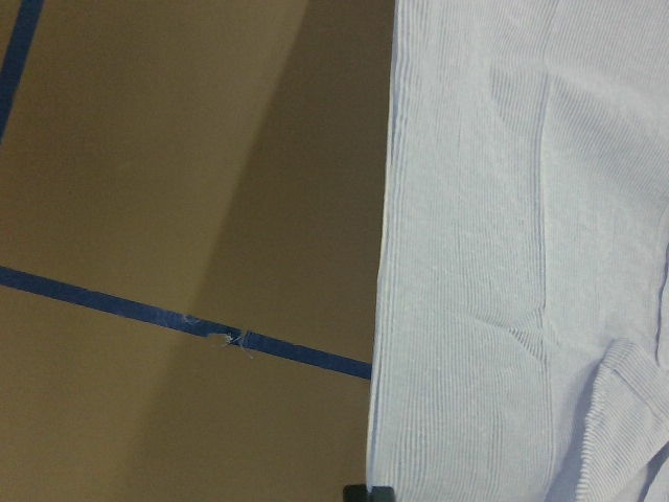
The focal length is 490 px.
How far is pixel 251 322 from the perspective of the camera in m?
0.29

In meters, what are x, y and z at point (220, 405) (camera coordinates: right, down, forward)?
(-0.069, 0.091, 0.291)

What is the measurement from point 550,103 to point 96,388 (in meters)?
0.31

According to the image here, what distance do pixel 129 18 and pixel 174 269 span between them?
0.458ft

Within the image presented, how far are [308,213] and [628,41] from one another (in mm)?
233

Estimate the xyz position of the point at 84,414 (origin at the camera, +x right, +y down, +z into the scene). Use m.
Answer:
(-0.142, 0.091, 0.275)

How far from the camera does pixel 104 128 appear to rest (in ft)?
0.88

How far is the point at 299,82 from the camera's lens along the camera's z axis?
285mm

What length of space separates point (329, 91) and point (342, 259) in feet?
0.33

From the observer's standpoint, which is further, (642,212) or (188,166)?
(642,212)

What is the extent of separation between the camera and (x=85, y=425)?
0.28 meters

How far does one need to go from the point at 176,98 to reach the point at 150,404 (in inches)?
6.90

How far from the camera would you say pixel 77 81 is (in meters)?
0.26

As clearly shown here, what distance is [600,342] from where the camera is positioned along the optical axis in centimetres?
29.0

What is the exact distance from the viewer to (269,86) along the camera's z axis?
0.925 ft

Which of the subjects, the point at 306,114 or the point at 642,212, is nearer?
the point at 306,114

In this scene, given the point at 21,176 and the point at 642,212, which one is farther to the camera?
the point at 642,212

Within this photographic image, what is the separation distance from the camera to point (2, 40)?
0.821 ft

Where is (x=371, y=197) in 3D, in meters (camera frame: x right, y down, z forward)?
(0.022, -0.035, 0.298)

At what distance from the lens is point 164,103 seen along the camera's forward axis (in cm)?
27.2

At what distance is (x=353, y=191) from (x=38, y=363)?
203 mm
